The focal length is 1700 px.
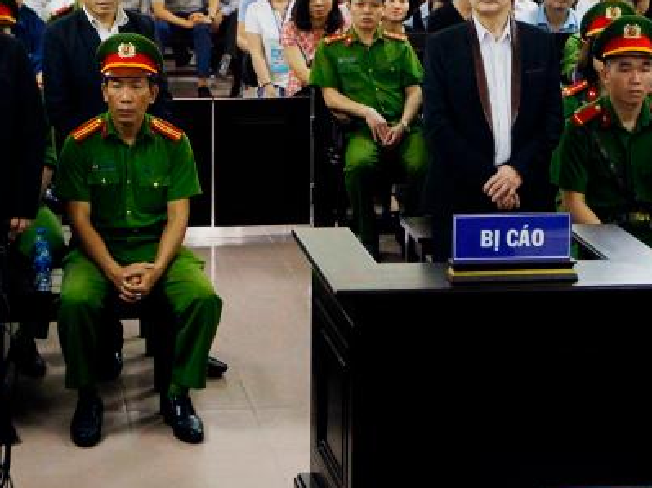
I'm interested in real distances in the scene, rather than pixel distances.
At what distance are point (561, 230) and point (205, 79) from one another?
8518 mm

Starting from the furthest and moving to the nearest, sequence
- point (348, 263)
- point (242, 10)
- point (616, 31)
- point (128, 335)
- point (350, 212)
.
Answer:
1. point (242, 10)
2. point (350, 212)
3. point (128, 335)
4. point (616, 31)
5. point (348, 263)

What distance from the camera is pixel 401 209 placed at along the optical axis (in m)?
7.80

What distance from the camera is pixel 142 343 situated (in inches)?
254

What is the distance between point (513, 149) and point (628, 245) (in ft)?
3.82

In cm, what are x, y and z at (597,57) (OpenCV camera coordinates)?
(91, -63, 568)

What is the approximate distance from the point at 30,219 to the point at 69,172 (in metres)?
0.22

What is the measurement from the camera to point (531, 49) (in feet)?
17.9

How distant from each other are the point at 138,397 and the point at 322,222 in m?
2.73

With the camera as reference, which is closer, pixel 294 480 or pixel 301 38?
pixel 294 480

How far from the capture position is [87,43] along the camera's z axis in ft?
20.5

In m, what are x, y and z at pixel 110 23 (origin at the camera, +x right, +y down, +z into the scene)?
(-0.81, -0.83, 6.40)

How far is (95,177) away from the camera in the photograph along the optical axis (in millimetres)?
5510

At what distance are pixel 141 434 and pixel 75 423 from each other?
0.67 feet

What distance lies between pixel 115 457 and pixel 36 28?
14.4 feet

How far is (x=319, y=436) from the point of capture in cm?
448

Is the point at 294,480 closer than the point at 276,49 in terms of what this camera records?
Yes

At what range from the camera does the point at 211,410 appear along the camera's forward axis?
18.4 feet

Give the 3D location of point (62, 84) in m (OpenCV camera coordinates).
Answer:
(-0.96, -0.58, 6.23)

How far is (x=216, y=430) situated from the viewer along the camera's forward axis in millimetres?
5393

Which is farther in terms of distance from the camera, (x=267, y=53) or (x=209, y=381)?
(x=267, y=53)

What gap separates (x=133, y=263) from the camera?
216 inches

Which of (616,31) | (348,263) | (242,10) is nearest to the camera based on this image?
(348,263)
